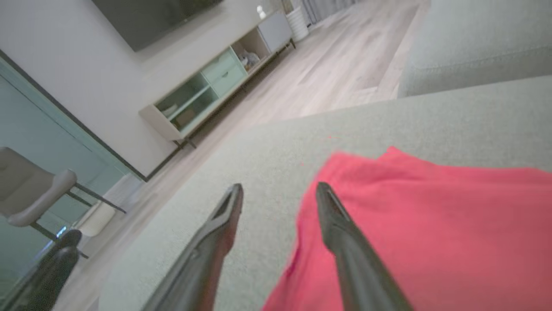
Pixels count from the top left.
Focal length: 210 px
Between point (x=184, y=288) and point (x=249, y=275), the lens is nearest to point (x=184, y=288).
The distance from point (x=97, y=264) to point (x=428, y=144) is 190.2 centimeters.
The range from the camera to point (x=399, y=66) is 108.0 centimeters.
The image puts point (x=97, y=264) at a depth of 137.9 centimeters.
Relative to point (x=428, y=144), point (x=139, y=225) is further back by 125.2 centimeters.
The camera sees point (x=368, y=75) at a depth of 118.4 centimeters.
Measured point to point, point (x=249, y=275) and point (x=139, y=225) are 157.0 centimeters apart.
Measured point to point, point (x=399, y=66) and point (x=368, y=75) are 16.2 centimeters apart.
